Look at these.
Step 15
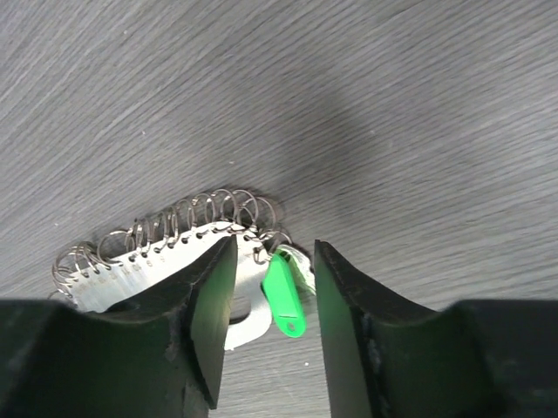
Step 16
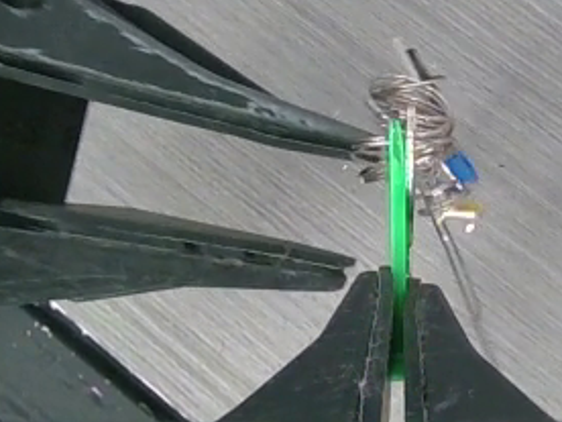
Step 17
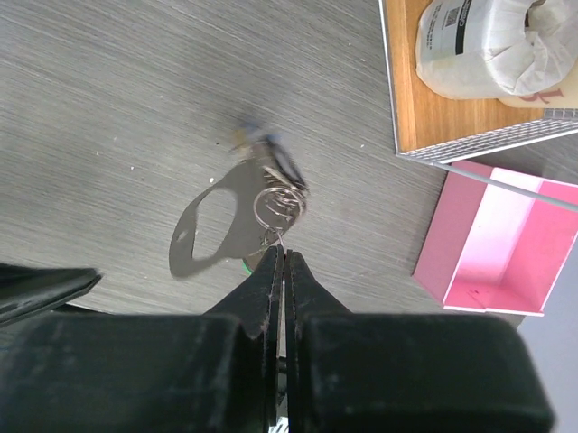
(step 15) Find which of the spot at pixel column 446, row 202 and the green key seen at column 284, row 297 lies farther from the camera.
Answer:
The green key seen at column 284, row 297
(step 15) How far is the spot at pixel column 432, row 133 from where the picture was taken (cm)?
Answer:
13.9 cm
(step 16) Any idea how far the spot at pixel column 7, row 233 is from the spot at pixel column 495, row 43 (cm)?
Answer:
35.4 cm
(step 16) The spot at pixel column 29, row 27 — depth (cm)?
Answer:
15.0 cm
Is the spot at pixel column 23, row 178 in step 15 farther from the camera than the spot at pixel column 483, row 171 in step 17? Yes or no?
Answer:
No
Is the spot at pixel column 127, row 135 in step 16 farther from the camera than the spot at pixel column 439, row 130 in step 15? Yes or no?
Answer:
Yes
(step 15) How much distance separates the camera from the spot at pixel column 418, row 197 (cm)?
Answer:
14.9 cm
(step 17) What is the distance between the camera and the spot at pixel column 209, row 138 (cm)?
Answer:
36.7 cm
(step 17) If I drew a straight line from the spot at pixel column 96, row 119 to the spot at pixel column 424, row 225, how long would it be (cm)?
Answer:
39.2 cm
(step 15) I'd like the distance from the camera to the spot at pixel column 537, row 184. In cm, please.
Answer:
13.3 cm
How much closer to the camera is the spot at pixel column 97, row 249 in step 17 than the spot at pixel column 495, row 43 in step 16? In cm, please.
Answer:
6.8 cm
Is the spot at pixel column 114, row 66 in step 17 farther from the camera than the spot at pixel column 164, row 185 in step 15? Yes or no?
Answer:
Yes
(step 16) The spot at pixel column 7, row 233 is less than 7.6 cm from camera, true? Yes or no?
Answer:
No
